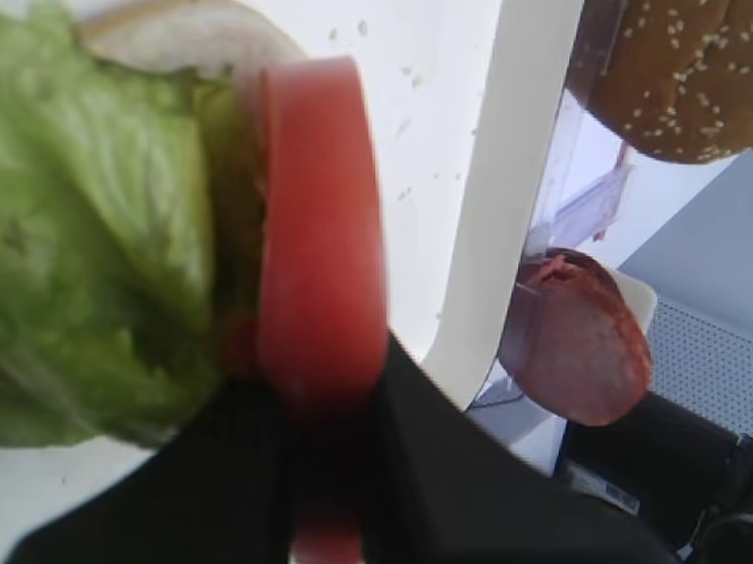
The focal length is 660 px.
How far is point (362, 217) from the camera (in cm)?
8.5
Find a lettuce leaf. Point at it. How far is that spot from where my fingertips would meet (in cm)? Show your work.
Where the fingertips would meet: pixel (328, 360), depth ~ 12.1 cm
Lettuce leaf: pixel (51, 200), depth ~ 8.7 cm
Ahead = object depth - fingertip depth = 8.7 - 12.1 = -3.4 cm
Right of the fingertips ~ -3.6 cm
Down from the fingertips ~ -2.9 cm
Total distance = sqrt(ahead**2 + right**2 + down**2) = sqrt((-3.4)**2 + (-3.6)**2 + (-2.9)**2) = 5.7 cm
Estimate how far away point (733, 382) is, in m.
1.599
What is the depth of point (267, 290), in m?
0.085
